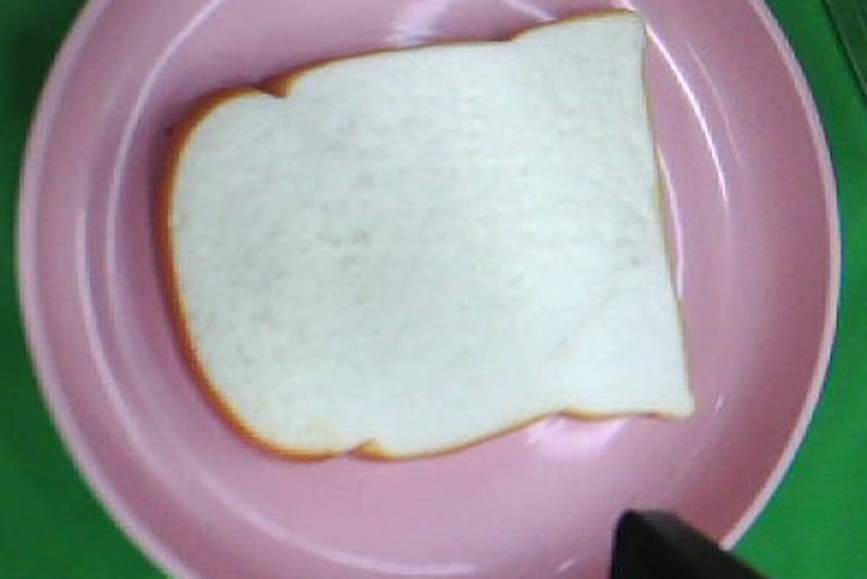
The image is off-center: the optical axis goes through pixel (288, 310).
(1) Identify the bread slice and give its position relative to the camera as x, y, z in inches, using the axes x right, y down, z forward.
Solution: (1.2, -0.7, 10.3)
